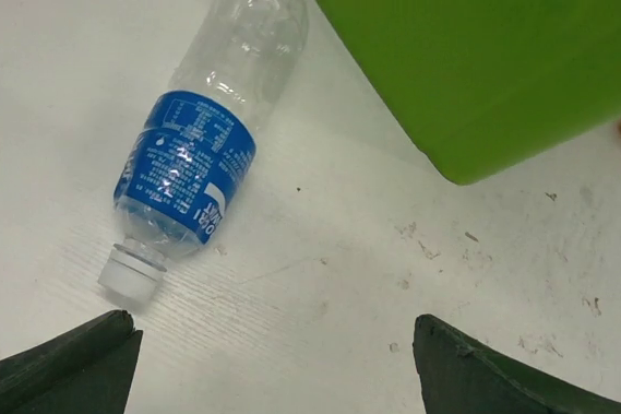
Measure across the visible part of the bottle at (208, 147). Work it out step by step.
Physical size: about 6.1 cm
Endpoints: (148, 117), (248, 167)
Size in the image = sqrt((248 - 148)^2 + (167 - 117)^2) = 112 px
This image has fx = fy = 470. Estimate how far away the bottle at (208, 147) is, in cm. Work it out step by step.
Depth = focal length * physical size / size in the image = 470 * 6.1 / 112 = 25.6 cm
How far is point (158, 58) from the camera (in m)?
0.320
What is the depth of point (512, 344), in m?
0.355
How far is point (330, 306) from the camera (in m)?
0.321
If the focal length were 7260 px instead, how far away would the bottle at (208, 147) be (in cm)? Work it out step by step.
Depth = focal length * physical size / size in the image = 7260 * 6.1 / 112 = 395.4 cm
